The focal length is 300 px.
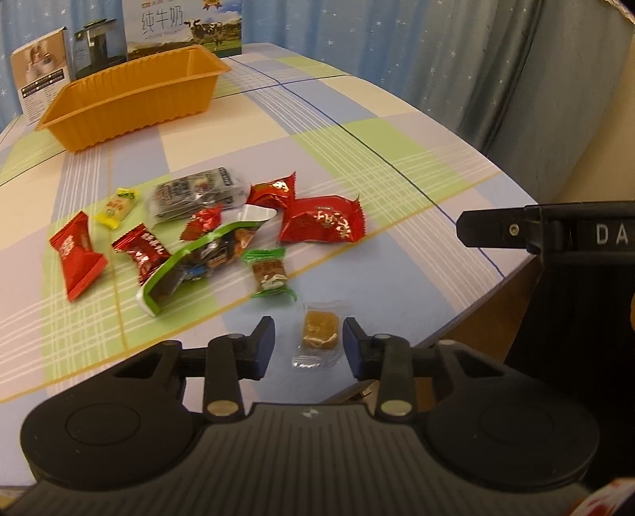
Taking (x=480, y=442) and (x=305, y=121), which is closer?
(x=480, y=442)

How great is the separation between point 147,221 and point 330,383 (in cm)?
20.1

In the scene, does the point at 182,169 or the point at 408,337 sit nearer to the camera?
the point at 408,337

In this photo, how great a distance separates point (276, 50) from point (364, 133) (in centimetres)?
49.2

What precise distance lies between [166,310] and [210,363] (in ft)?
0.41

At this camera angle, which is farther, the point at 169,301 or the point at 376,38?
the point at 376,38

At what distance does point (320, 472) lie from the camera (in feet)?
0.14

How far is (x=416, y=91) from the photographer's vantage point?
3.376ft

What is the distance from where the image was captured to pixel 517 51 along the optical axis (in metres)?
0.78

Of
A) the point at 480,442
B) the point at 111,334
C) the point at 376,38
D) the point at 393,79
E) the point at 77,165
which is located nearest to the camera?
the point at 480,442

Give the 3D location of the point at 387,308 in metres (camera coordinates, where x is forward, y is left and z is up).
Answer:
(0.200, -0.054, -0.040)

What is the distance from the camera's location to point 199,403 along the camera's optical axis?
5.70 inches

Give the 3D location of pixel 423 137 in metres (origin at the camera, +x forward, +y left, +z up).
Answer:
(0.370, -0.158, 0.157)

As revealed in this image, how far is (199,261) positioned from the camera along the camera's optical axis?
0.18 m

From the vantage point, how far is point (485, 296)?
0.21 metres

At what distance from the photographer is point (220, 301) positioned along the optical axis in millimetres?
193

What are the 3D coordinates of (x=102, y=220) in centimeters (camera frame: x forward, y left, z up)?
(22.1, 18.8, 2.8)

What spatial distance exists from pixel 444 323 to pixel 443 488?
0.579 feet

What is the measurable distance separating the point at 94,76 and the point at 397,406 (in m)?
0.60

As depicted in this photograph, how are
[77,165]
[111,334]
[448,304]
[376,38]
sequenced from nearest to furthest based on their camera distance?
[111,334] → [448,304] → [77,165] → [376,38]

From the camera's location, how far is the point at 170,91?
0.30 m

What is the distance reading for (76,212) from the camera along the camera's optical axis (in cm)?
23.5

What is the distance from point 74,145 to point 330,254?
364 mm
